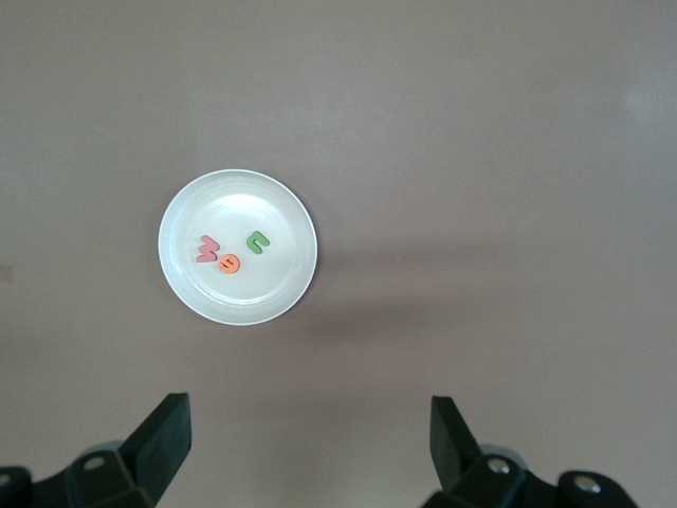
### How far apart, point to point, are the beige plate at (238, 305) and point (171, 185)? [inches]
7.0 inches

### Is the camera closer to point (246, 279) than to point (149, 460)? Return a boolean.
false

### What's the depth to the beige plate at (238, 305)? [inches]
21.4 inches

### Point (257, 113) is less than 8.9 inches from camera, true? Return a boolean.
false

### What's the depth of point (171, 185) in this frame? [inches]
20.6 inches

